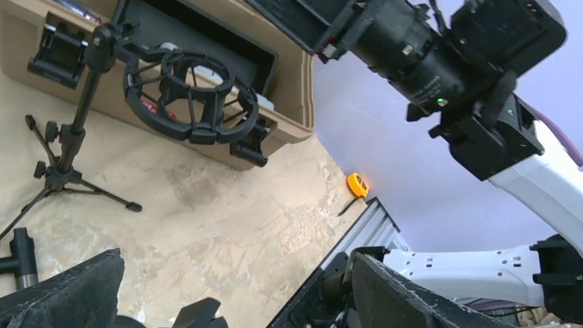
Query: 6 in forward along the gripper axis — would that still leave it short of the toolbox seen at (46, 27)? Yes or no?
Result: yes
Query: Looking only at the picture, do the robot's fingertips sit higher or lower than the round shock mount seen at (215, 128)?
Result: lower
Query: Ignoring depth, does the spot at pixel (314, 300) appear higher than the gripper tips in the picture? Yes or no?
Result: no
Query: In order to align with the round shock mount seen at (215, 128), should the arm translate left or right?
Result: left
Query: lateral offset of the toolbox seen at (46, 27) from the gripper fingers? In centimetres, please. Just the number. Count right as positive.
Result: -23.1
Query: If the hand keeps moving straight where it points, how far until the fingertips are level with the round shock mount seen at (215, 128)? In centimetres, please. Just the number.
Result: 12.4
